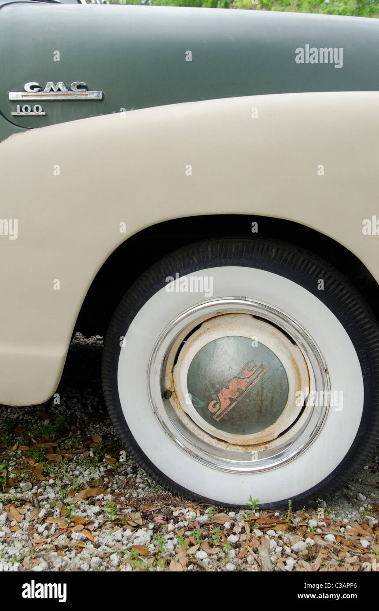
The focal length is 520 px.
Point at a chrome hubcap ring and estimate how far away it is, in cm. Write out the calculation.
Position in the image: (238, 385)
Edge pixels: (158, 337), (318, 432)
Size in the image = sqrt((318 - 158)^2 + (432 - 337)^2) = 186 px
Physical size: about 46.7 cm
Depth = focal length * physical size / size in the image = 520 * 46.7 / 186 = 130.6 cm
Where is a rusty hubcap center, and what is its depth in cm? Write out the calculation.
Position in the image: (237, 384)
Edge pixels: (195, 355), (280, 413)
Size in the image = sqrt((280 - 195)^2 + (413 - 355)^2) = 103 px
Physical size: about 25.7 cm
Depth = focal length * physical size / size in the image = 520 * 25.7 / 103 = 129.7 cm
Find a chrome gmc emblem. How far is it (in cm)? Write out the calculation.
Position in the image: (54, 92)
Edge pixels: (8, 92), (101, 92)
Size in the image = 101 - 8 = 93 px
Physical size: about 23.7 cm
Depth = focal length * physical size / size in the image = 520 * 23.7 / 93 = 132.5 cm
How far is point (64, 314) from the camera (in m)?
1.25
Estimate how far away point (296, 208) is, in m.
1.13
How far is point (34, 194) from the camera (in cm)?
121.4
